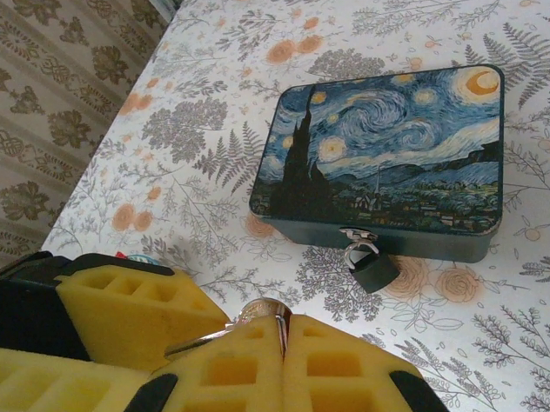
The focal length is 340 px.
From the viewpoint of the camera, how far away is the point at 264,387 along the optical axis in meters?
0.060

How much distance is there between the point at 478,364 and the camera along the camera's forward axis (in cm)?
23.2

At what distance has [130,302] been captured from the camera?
0.114m

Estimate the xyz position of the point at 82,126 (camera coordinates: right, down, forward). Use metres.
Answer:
(-0.346, -0.143, 0.607)

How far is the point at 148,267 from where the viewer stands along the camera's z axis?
13.7 cm

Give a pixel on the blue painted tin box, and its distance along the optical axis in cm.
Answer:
(389,145), 24.3 cm

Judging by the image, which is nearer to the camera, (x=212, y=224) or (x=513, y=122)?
(x=513, y=122)

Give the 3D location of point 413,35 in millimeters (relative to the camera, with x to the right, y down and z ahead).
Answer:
(152, -187, 367)

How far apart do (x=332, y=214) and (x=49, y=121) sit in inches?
21.50

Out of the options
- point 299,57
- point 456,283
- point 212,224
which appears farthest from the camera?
point 299,57

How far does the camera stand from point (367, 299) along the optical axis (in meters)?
0.281

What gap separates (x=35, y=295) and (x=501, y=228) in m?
0.294

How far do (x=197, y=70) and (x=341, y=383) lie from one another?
1.745 feet

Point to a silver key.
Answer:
(263, 310)

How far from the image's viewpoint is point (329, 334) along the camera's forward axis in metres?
0.079

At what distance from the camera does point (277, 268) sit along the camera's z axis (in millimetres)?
329

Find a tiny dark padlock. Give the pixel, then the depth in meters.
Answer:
(373, 268), 0.262 meters

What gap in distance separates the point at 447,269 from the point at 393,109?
0.132 metres

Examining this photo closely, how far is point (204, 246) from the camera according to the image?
379 mm

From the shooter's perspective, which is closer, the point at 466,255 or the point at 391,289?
the point at 466,255
